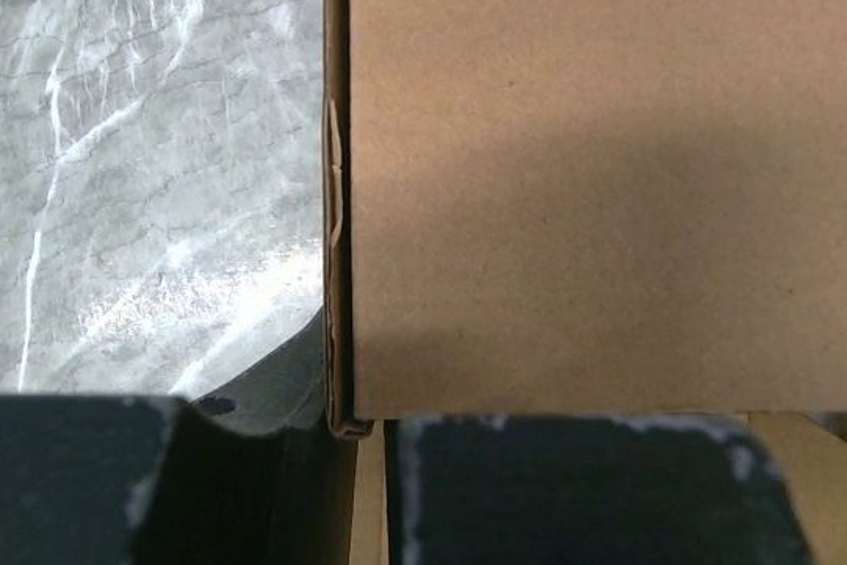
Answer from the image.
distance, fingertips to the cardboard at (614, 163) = 3.4 inches
